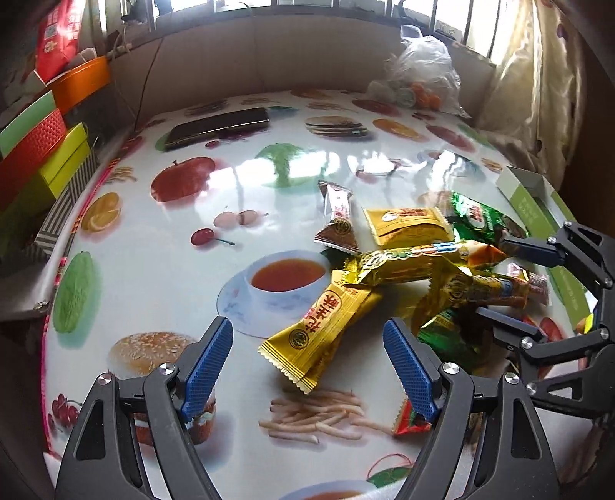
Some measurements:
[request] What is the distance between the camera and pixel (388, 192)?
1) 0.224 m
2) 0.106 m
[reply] 1
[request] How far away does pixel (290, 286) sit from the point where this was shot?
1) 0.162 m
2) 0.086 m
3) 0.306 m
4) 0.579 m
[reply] 1
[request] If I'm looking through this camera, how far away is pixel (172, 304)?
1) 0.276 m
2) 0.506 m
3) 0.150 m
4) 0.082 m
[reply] 3
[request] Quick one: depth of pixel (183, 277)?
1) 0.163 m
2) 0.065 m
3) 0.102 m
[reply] 1
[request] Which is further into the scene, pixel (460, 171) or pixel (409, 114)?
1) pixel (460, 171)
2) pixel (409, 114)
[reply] 2
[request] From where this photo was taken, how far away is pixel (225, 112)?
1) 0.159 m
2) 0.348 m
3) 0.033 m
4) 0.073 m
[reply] 2
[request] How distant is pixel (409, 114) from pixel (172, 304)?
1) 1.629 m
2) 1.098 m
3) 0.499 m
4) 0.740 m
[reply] 3
